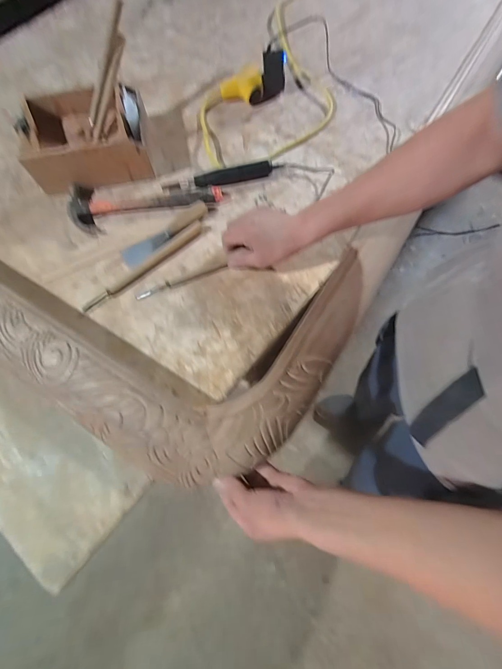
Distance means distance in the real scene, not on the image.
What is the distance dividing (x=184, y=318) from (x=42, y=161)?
0.361m

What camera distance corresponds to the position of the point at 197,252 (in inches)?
21.76

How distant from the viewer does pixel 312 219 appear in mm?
444

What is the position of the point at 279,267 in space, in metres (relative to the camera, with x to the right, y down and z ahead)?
(0.046, -0.109, 0.526)

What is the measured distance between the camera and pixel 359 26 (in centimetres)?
77.8

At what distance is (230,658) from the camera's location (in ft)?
3.239

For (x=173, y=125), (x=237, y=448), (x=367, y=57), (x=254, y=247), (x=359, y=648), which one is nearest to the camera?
(x=237, y=448)

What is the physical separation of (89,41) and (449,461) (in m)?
1.156

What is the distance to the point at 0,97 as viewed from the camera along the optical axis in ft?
2.422

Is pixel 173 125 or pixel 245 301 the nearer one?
pixel 245 301

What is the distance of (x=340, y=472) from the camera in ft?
3.871

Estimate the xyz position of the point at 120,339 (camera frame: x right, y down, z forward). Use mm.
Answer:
(-202, 7, 500)

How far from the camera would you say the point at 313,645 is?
1.021m

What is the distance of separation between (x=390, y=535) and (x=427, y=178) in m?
0.395

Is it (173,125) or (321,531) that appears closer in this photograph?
(321,531)

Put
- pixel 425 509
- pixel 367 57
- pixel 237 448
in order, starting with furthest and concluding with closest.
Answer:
1. pixel 367 57
2. pixel 237 448
3. pixel 425 509

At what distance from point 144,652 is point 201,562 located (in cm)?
26.9

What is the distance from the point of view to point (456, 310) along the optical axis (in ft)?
1.347

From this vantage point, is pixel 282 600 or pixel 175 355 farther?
pixel 282 600

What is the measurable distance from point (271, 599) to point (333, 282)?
44.86 inches

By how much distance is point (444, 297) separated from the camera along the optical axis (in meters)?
0.456

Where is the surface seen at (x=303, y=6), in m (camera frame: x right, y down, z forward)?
(0.135, -0.835, 0.827)

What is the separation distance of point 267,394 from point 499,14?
3.284ft
